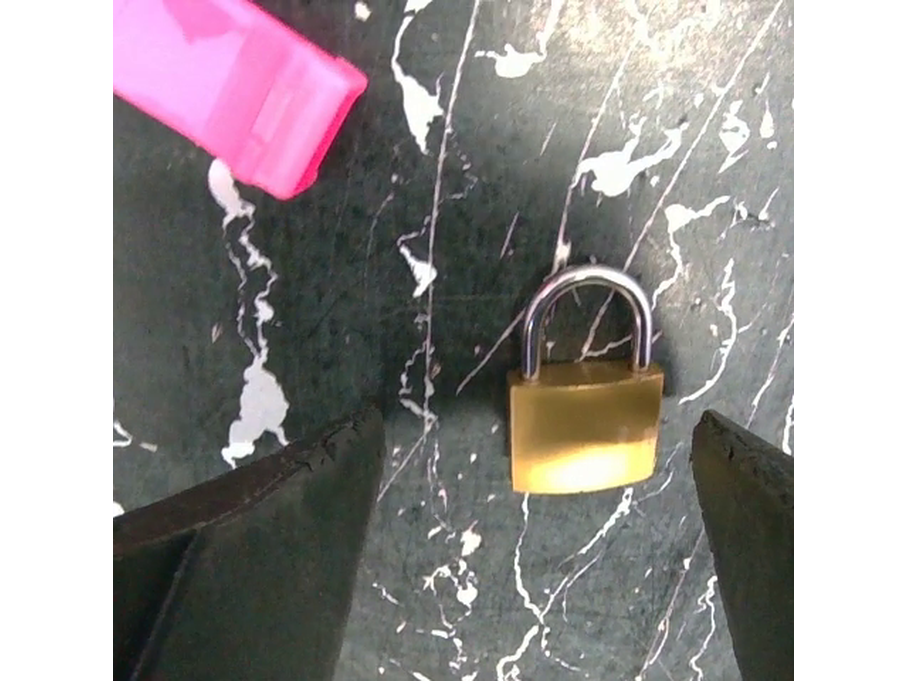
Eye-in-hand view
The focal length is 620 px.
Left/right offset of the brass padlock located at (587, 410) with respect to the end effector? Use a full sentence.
I need to move sideways to line up with the brass padlock located at (587, 410), and the move is 1.2 centimetres right.
